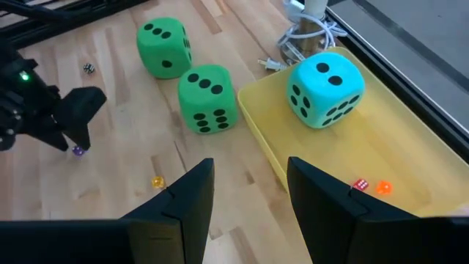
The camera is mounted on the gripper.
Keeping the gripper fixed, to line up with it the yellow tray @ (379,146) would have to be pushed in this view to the left.
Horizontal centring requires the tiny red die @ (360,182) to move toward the left.
